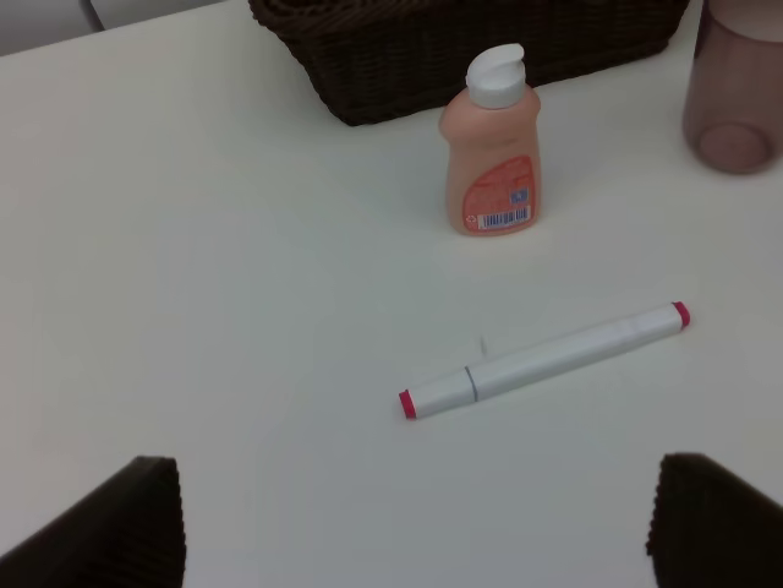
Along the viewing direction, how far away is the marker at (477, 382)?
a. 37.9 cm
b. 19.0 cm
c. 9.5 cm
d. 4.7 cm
a
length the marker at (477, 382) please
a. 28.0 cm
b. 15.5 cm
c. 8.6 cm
b
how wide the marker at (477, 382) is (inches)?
0.7 in.
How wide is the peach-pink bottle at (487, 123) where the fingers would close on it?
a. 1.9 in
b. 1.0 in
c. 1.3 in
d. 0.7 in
a
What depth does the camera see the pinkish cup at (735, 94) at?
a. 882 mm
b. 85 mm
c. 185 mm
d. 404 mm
d
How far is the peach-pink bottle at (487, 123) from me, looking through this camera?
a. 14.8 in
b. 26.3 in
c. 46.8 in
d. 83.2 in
a
